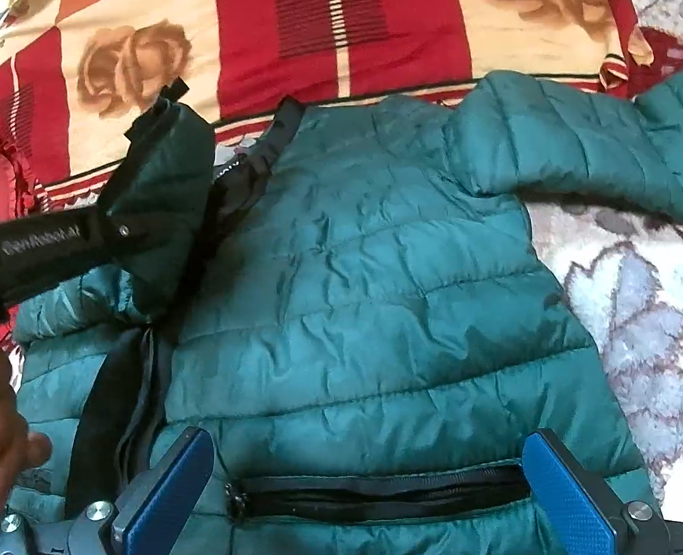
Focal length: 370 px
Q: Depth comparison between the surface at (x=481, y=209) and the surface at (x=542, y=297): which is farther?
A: The surface at (x=481, y=209)
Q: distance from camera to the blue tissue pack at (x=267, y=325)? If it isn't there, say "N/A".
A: N/A
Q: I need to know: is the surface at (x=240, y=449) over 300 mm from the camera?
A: No
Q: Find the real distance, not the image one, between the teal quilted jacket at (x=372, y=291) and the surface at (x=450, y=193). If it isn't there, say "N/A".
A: About 82 mm
